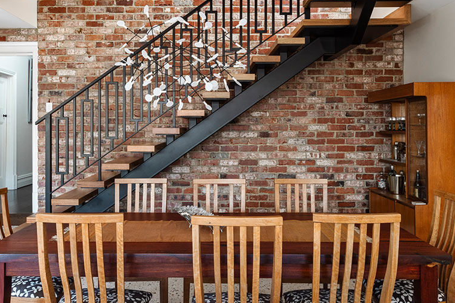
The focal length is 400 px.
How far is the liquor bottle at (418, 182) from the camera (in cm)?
397.1
